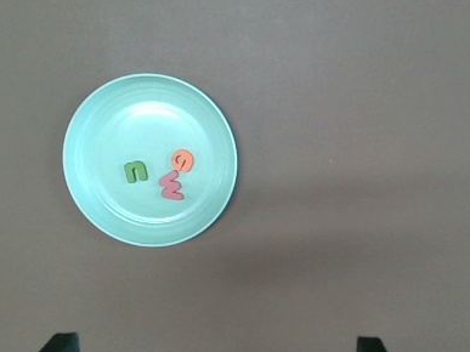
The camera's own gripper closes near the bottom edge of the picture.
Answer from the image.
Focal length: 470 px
Operator: What planar nudge makes the fingers point straight at the green plate near (106, 142)?
Robot: 15.8 cm to the left; 5.3 cm up
Operator: What's the remaining forward stroke to the green plate near (106, 142)?
Robot: 39.7 cm
